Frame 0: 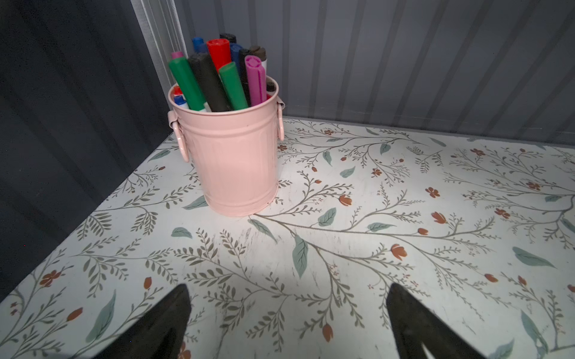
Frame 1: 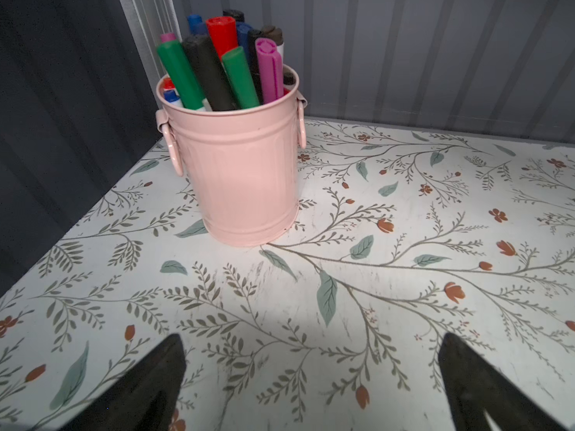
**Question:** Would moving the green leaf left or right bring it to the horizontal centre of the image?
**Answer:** Right.

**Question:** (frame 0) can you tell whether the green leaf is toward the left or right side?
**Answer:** Left.

